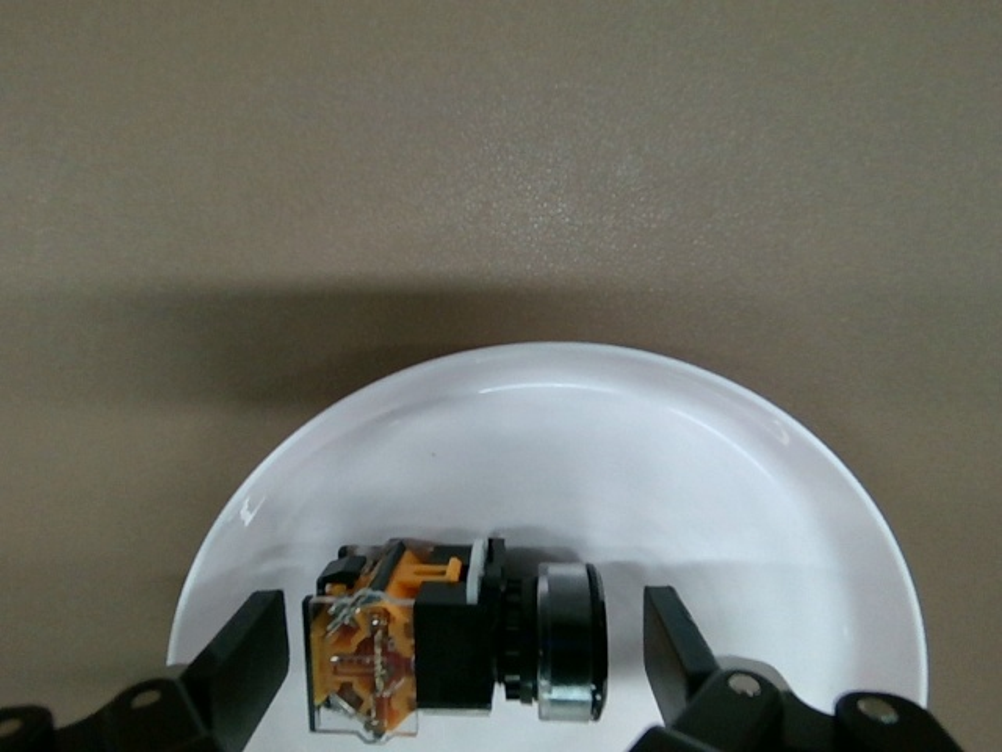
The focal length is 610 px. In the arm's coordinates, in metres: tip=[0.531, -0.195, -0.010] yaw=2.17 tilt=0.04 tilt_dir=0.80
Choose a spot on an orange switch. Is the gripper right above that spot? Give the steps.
Orange switch: at (454, 635)
Going straight down, the gripper lands at: (464, 599)
Offset right in the image ≈ -0.001 m
Offset up in the image ≈ 0.008 m (as if seen from straight overhead; perspective puts the point's pixel below the landing spot)
Image right, in the arm's axes = (cos(yaw), sin(yaw)) = (cos(2.17), sin(2.17)) = (-0.564, 0.826)
Image up, in the arm's axes = (-sin(yaw), cos(yaw)) = (-0.826, -0.564)
Move = offset right · image right + offset up · image up = -0.001 · (-0.564, 0.826) + 0.008 · (-0.826, -0.564) = (-0.006, -0.005) m
Target = tip + move = (0.531, -0.195) + (-0.006, -0.005) = (0.525, -0.200) m
Distance to move = √((-0.006)² + (-0.005)²) = 0.008 m
Lined up (within 0.02 m)? 0.008 < 0.02, so yes
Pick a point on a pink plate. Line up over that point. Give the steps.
Pink plate: at (625, 408)
Going straight down, the gripper lands at: (464, 599)
Offset right in the image ≈ 0.041 m
Offset up in the image ≈ 0.053 m
Image right, in the arm's axes = (cos(yaw), sin(yaw)) = (cos(2.17), sin(2.17)) = (-0.564, 0.826)
Image up, in the arm's axes = (-sin(yaw), cos(yaw)) = (-0.826, -0.564)
Move = offset right · image right + offset up · image up = 0.041 · (-0.564, 0.826) + 0.053 · (-0.826, -0.564) = (-0.067, 0.004) m
Target = tip + move = (0.531, -0.195) + (-0.067, 0.004) = (0.464, -0.191) m
Distance to move = √((-0.067)² + 0.004²) = 0.067 m
Lined up before the move (within 0.02 m)? 0.067 ≥ 0.02, so no
